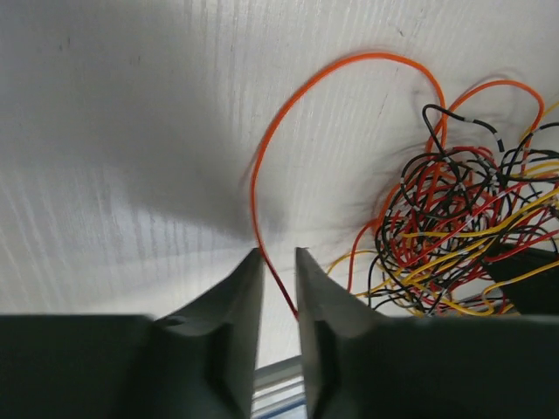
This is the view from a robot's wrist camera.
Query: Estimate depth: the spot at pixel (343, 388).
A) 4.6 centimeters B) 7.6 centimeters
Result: A
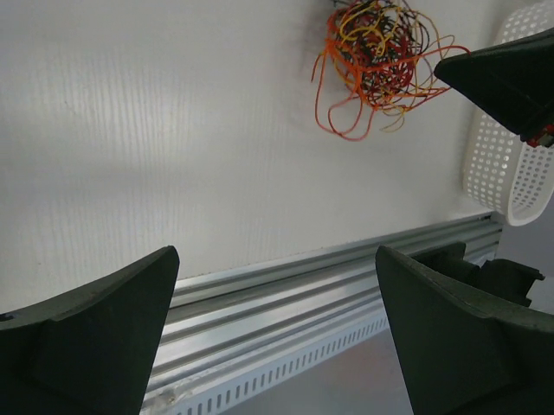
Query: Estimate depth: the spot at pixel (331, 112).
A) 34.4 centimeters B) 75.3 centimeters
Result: A
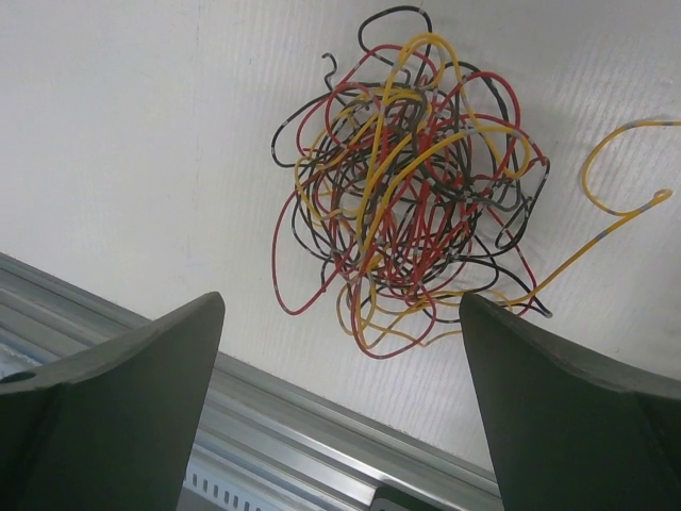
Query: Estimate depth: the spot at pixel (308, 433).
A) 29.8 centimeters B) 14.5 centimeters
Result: A
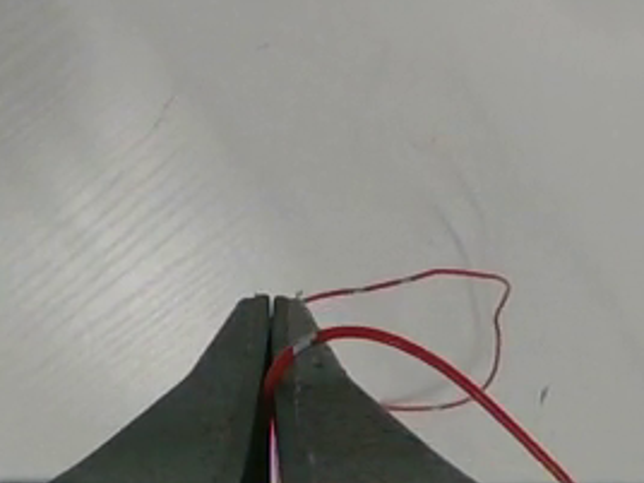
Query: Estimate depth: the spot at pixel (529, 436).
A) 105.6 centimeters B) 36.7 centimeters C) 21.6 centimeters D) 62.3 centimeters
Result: B
